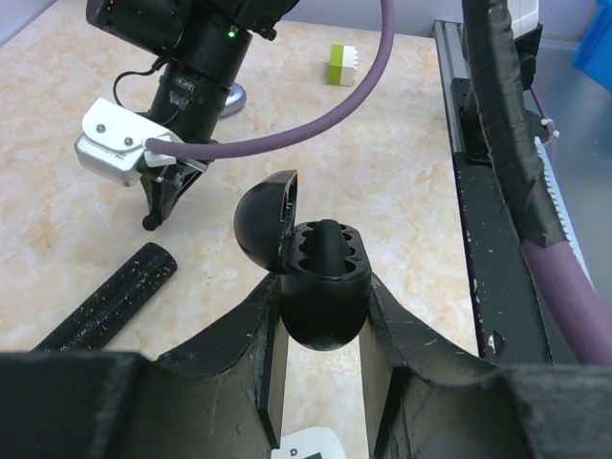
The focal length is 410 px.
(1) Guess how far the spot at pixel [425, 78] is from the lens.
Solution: 26.3 in
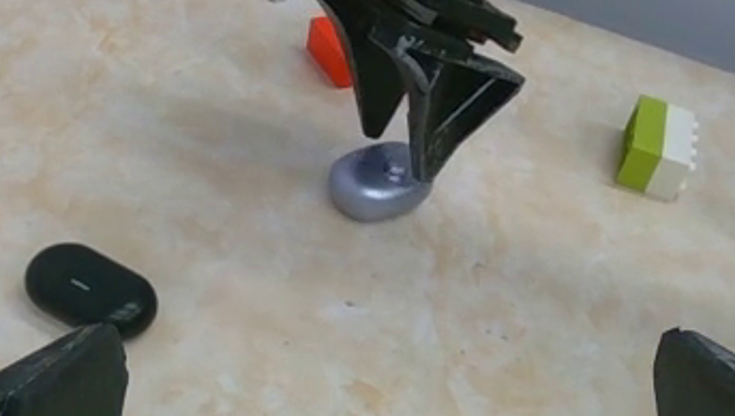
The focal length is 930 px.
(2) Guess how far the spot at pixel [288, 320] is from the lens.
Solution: 18.6 in
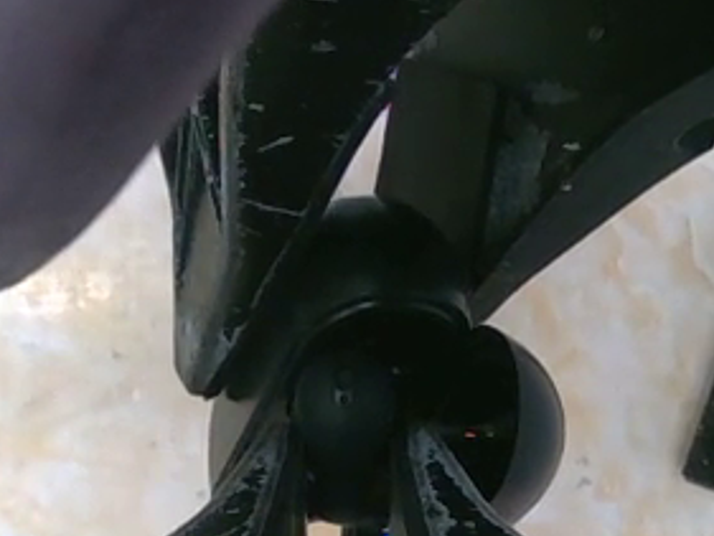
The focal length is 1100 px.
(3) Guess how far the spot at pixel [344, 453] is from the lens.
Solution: 5.3 in
